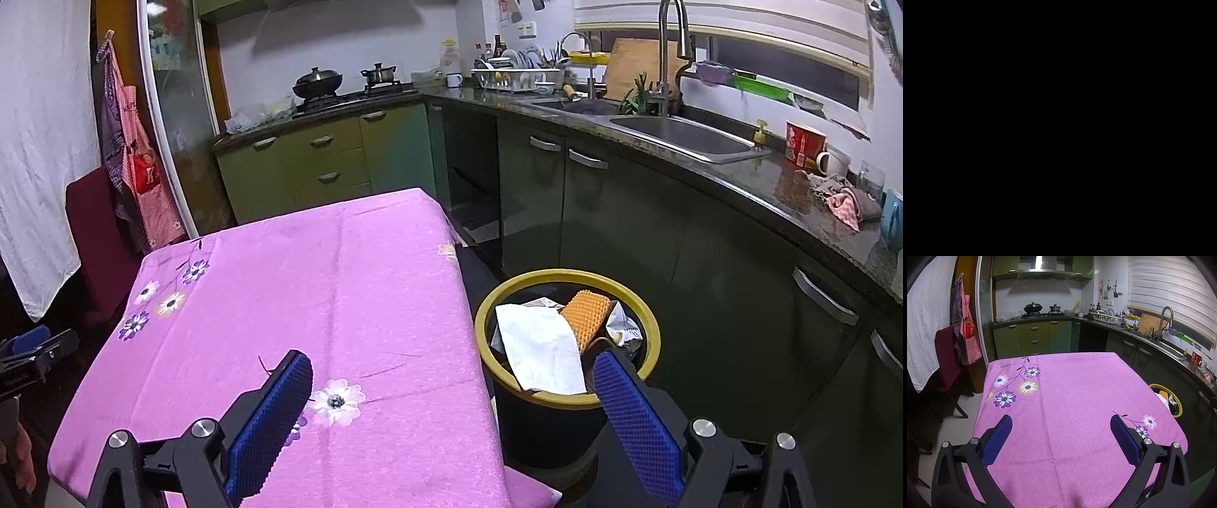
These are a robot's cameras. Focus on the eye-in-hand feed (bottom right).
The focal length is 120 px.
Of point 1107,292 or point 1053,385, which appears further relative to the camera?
point 1107,292

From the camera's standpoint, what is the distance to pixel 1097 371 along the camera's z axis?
1.494 ft

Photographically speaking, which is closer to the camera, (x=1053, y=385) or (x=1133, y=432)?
(x=1133, y=432)

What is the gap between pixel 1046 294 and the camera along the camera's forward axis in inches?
70.15

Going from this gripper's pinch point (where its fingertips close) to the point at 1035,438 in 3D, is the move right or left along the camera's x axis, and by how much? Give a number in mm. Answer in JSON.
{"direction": "left", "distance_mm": 54}

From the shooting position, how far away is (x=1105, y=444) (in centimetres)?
21.9

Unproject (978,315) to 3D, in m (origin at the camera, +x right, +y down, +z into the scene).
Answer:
(-0.816, -0.662, 0.830)

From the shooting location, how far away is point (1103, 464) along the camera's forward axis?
0.598 ft

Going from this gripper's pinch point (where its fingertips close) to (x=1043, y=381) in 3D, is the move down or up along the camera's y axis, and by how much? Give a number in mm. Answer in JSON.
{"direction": "up", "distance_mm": 39}

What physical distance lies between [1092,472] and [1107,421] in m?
0.133

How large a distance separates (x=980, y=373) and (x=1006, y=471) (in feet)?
4.610

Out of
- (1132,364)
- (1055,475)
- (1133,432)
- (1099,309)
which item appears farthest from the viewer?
(1099,309)

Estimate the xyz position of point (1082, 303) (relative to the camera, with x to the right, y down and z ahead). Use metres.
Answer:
(0.449, -1.635, 2.039)

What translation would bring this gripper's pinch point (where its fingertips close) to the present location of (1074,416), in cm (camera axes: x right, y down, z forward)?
(3.3, 4.6, 15.4)

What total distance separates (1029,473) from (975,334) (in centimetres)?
130.0

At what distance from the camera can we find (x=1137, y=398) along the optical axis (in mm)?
334

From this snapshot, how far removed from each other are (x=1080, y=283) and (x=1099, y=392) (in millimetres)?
2611

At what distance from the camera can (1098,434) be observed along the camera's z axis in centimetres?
24.0

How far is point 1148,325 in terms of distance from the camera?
3.342 feet

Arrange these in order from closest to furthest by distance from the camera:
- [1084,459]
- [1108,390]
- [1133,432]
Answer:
[1133,432] → [1084,459] → [1108,390]

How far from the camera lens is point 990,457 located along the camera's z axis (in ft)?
0.203

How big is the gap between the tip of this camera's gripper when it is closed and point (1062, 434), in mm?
135

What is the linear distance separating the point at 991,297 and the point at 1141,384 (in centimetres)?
214.3

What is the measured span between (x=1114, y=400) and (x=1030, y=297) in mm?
2260

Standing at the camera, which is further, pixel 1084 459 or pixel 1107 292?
pixel 1107 292

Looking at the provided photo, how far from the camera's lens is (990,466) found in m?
0.162

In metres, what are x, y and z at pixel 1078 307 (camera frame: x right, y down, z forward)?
(0.367, -1.587, 2.125)
